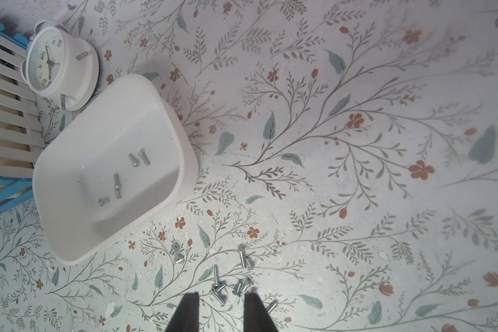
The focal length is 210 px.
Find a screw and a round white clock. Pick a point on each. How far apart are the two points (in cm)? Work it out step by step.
Screw: pixel (141, 153), depth ≈ 32.1 cm
Round white clock: pixel (59, 67), depth ≈ 31.7 cm
Offset across the image ≈ 17.1 cm
Depth offset = 32.1 − 31.7 = 0.4 cm
Distance = √(offset across the image² + depth offset²) = √(17.1² + 0.4²) = 17.1 cm
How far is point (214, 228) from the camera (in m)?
0.285
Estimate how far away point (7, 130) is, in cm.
35.9
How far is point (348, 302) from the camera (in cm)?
22.8
